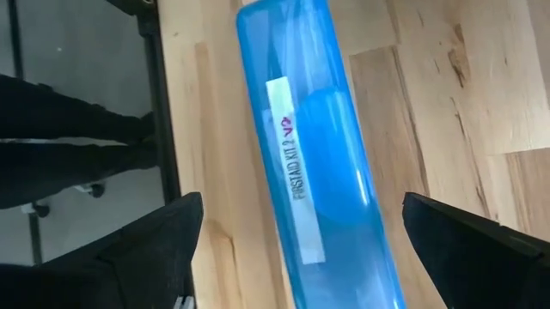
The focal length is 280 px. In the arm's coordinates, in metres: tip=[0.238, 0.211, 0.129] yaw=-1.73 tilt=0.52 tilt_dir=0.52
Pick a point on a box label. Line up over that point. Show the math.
Box label: at (296, 181)
Spot straight below the gripper: (307, 202)
Offset right in the picture: about -0.004 m
Offset up in the picture: about 0.007 m
Picture right, in the arm's axes = (cos(yaw), sin(yaw)) = (cos(-1.73), sin(-1.73)) = (-0.159, -0.987)
Picture up, in the arm's axes = (-sin(yaw), cos(yaw)) = (0.987, -0.159)
Move = offset right * picture right + offset up * picture up = -0.004 * (-0.159, -0.987) + 0.007 * (0.987, -0.159) = (0.008, 0.003) m
Goal = tip + move = (0.238, 0.211) + (0.008, 0.003) = (0.246, 0.214) m
Length of the move = sqrt(0.008^2 + 0.003^2) = 0.009 m
Lined up before moving (within 0.02 m)? 0.009 < 0.02, so yes
